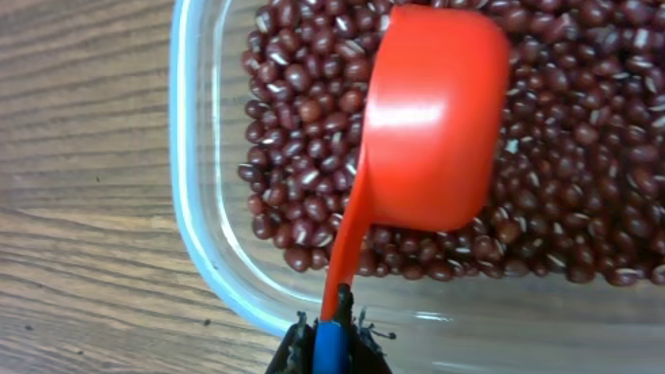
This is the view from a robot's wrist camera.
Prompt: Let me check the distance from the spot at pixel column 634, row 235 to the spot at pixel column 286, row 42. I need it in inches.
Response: approx. 4.4 in

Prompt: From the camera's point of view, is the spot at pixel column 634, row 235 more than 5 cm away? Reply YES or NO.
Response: YES

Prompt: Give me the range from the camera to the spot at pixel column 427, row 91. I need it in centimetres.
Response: approx. 9.2 cm

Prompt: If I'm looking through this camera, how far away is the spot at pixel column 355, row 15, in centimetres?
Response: approx. 12.9 cm

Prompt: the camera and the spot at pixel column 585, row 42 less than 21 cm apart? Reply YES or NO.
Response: YES

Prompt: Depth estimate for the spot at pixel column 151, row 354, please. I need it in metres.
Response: approx. 0.208 m

